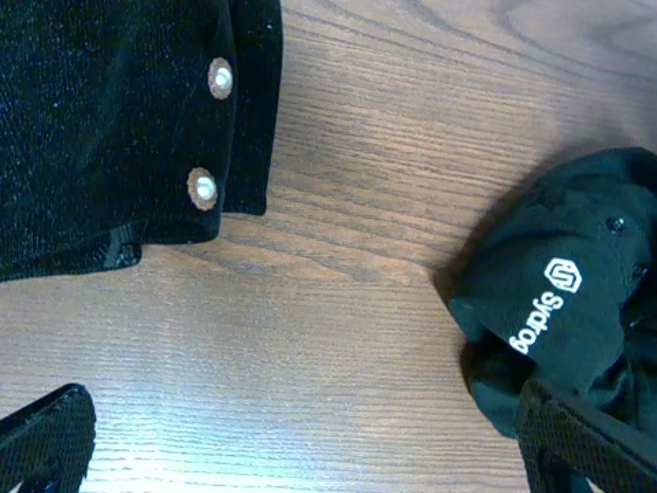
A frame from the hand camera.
how should the end effector move to reach the folded garment near <34, 123>, relative to itself
Left 5.8in, up 1.0in, forward 7.2in.
The shirt near <596, 315> — how far ahead of the fingertips along the approach axis?
Around 6.3in.
Which way, and how far, should the hand shift sideways to be centered on the shirt near <596, 315>?
Right 7.5in.
